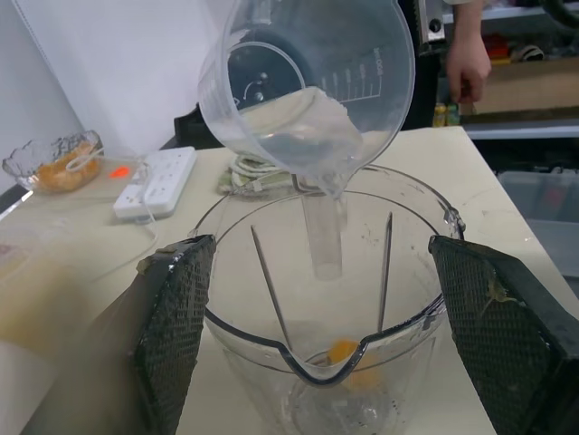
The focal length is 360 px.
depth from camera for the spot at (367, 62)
Roughly 16.5 centimeters.

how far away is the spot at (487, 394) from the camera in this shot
7.3 centimeters.

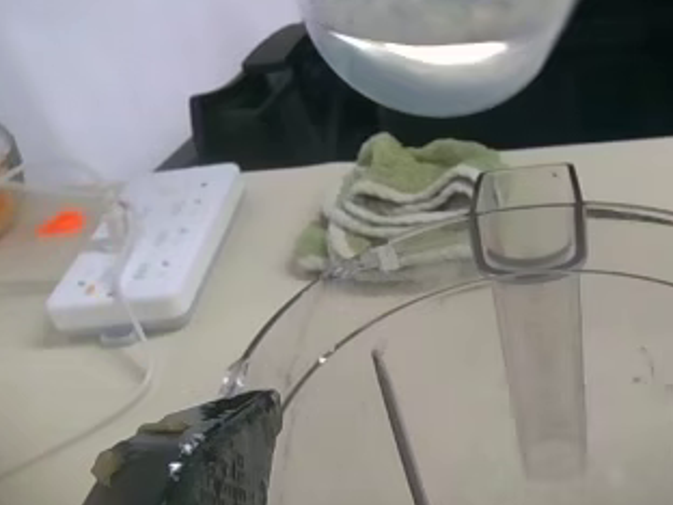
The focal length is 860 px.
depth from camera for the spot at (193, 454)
Roughly 7.8 centimeters.

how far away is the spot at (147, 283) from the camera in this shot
55.5 centimeters.

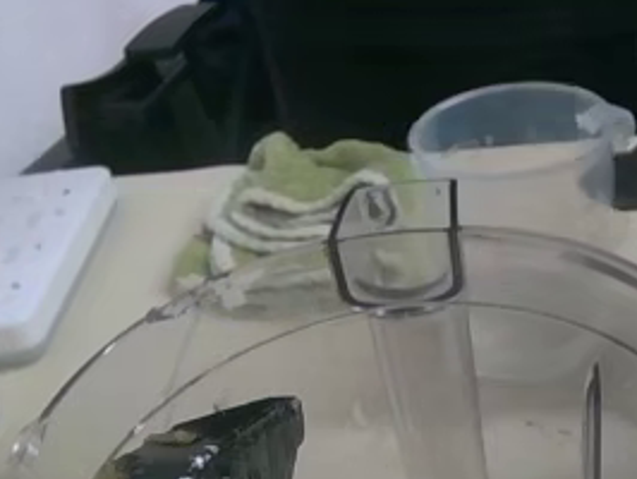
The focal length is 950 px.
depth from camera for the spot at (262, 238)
Roughly 57.1 centimeters.

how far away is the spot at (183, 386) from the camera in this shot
20.6 centimeters.

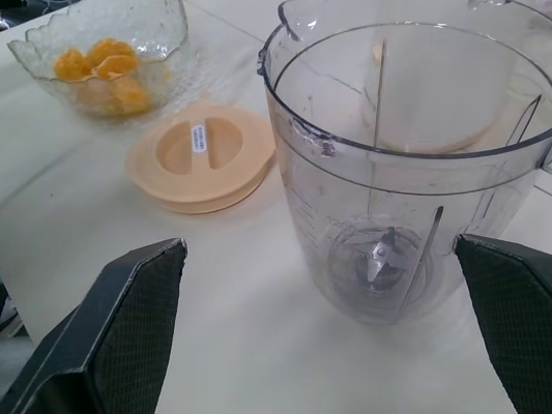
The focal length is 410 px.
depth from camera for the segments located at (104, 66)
Roughly 43.6 centimeters.

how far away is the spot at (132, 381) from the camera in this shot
6.6 centimeters.

